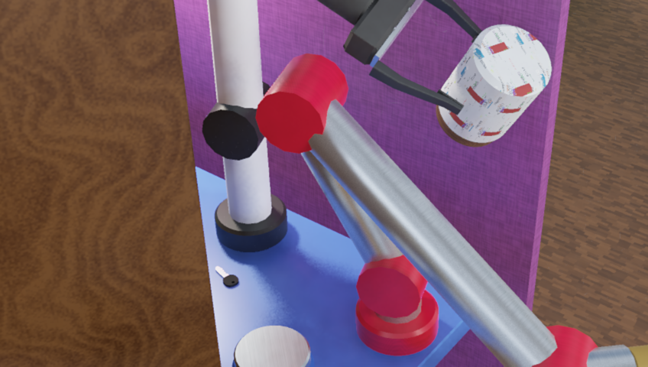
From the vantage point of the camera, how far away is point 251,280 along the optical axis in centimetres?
127.8

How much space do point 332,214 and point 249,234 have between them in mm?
233

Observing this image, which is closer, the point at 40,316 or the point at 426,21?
the point at 40,316

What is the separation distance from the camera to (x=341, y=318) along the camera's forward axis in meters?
1.219

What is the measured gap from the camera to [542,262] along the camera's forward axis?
95.98 inches

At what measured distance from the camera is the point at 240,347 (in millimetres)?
1030

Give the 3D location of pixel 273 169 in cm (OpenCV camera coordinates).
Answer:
(-7.7, -2.1, 154.4)

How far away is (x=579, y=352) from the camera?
38.06 inches

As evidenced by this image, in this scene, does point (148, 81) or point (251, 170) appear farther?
point (251, 170)

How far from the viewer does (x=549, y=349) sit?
0.963 m

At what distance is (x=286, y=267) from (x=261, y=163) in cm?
13.7

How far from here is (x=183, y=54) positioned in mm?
1544

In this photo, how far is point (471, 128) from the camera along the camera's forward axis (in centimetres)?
111.9

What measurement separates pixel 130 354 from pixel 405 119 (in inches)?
21.46

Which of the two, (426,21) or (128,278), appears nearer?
(128,278)

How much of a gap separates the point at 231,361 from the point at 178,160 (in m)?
0.413

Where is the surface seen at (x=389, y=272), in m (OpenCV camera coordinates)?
(0.070, 0.096, 1.101)
